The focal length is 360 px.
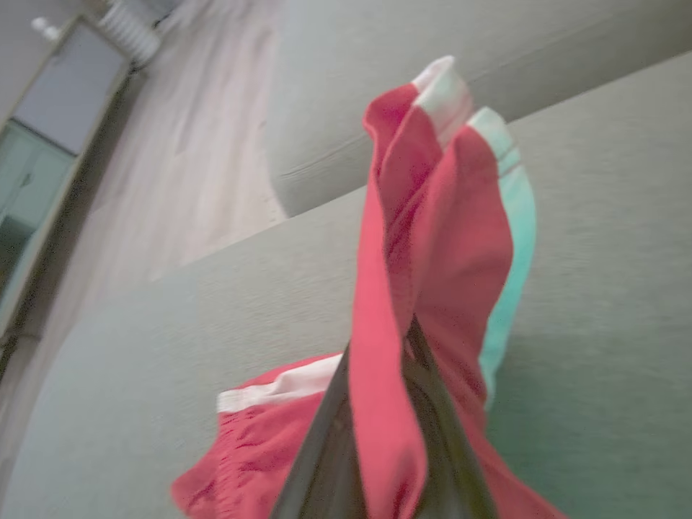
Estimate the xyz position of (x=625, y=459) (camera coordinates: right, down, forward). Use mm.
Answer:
(119, 86, 132)

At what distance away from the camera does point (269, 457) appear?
18.7cm

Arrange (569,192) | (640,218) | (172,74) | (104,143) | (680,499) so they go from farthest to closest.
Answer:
1. (104,143)
2. (172,74)
3. (569,192)
4. (640,218)
5. (680,499)

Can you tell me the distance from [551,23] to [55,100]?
2.55m

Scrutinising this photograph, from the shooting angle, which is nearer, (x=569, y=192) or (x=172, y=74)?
(x=569, y=192)

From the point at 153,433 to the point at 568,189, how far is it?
1.257ft

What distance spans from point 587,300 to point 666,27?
0.32 metres

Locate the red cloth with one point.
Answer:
[425, 237]

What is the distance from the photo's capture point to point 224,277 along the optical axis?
381 millimetres

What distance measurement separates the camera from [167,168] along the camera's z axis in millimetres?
1702

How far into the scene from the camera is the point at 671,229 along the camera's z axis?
0.533 feet

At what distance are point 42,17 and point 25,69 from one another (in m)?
0.39

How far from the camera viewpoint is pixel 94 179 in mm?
2321

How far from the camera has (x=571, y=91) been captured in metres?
0.34

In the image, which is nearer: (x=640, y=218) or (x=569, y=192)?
(x=640, y=218)

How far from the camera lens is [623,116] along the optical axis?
21.4 centimetres

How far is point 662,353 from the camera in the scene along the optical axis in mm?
141

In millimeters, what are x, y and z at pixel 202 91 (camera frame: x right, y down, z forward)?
(-690, -812, 1858)
